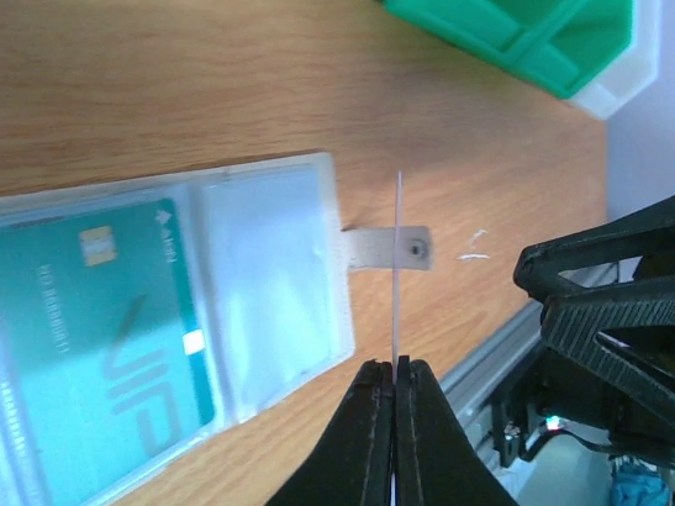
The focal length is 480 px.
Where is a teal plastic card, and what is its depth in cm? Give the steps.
Pixel: (103, 353)
Edge pixels: (75, 215), (120, 478)
Size in pixels = √((120 − 75)² + (478 − 215)²) = 267 px
Actual size ≈ 8.6 cm
Depth = focal length × actual size / size in pixels = 480 × 8.6 / 267 = 15.5 cm
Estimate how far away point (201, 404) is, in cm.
17.7
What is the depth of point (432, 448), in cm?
6.2
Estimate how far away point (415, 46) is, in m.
0.284
